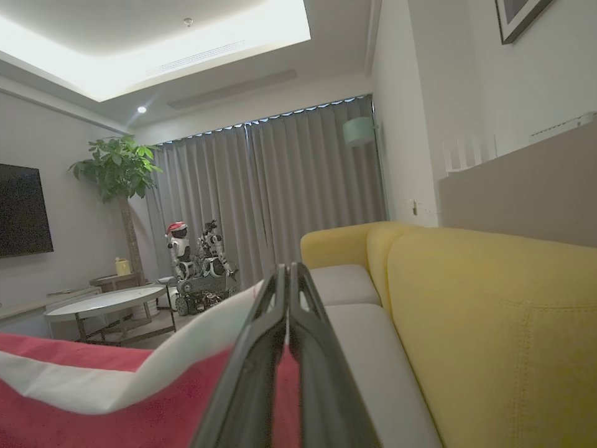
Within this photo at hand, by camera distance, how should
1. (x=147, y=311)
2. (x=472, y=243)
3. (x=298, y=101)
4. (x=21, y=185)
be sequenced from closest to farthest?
(x=472, y=243) → (x=21, y=185) → (x=147, y=311) → (x=298, y=101)

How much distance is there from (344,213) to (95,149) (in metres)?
2.800

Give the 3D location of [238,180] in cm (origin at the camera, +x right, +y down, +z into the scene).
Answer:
(-75.4, -53.7, 386.2)

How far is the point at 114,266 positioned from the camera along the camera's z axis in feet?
10.503

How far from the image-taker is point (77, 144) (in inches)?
123.58

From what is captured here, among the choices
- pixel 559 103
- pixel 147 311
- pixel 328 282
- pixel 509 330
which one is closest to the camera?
pixel 509 330

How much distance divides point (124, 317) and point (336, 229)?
8.079 ft

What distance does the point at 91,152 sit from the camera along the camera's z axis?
10.764ft

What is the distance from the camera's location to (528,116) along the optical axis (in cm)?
121.1

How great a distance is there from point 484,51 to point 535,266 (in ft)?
4.825

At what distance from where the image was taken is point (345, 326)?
3.767 ft

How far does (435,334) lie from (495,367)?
0.252 m

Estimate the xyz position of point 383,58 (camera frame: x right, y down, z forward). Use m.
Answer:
(0.679, -1.331, 2.590)

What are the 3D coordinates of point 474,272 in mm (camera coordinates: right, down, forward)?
(294, 82, 517)

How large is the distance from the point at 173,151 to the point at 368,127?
248.2 cm

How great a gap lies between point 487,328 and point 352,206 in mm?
3284

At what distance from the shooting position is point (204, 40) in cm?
287.0

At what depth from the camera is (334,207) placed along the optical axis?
3.689 m

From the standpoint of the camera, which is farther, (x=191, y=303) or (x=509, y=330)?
(x=191, y=303)

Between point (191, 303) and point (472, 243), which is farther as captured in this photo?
point (191, 303)

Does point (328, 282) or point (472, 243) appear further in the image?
point (328, 282)

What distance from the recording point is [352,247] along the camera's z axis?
9.003 ft

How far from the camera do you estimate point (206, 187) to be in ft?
12.869
